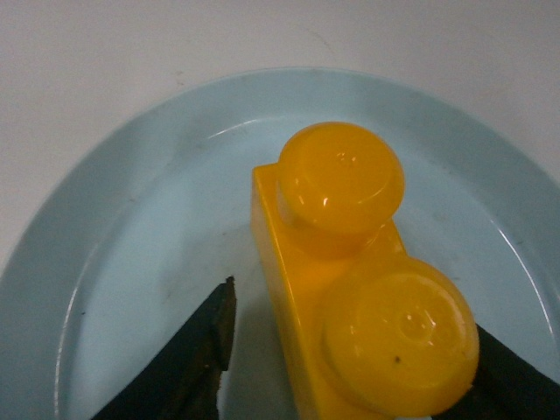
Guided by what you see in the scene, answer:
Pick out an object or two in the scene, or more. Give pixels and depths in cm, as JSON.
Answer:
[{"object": "orange-yellow two-stud block", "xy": [349, 279], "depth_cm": 7.0}, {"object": "pale blue plate", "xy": [132, 262], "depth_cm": 11.2}]

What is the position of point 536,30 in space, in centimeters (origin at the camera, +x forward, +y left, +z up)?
(19.6, -13.8, 10.6)

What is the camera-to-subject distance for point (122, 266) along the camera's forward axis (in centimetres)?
11.1

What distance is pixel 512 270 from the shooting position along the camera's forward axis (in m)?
0.124

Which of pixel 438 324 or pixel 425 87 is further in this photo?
pixel 425 87

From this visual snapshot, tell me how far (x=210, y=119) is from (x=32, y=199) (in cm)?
6.8

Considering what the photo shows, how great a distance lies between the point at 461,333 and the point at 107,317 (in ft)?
0.310

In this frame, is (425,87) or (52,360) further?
(425,87)

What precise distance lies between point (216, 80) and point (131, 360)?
9.7 centimetres

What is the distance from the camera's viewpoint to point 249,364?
103mm

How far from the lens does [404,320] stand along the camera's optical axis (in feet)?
0.203

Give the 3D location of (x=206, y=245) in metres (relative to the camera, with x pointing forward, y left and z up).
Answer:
(0.118, 0.027, -0.008)

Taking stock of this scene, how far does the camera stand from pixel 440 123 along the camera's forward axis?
13.6 cm

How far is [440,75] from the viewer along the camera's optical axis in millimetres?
172

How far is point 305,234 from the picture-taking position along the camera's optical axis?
0.076 m

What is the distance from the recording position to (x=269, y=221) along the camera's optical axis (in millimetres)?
87

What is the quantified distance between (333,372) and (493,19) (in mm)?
220
